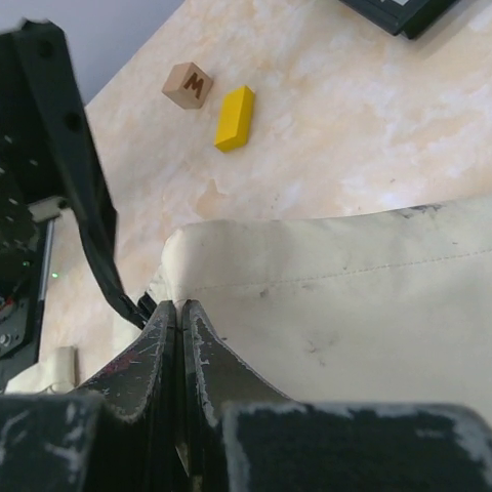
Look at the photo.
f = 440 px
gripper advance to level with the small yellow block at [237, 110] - 0.229 meters
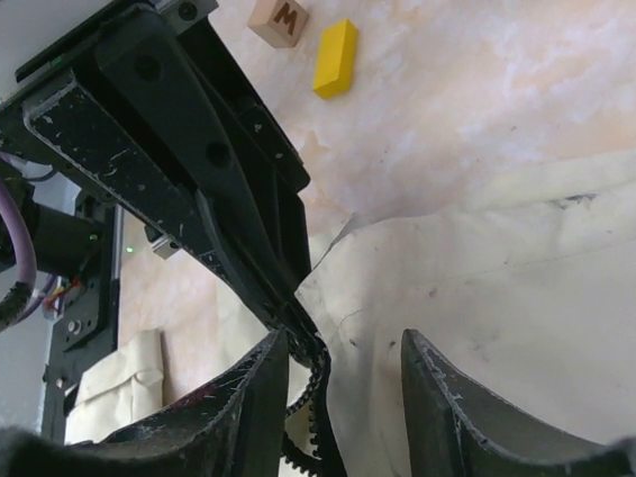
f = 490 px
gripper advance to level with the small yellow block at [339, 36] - 0.258 meters
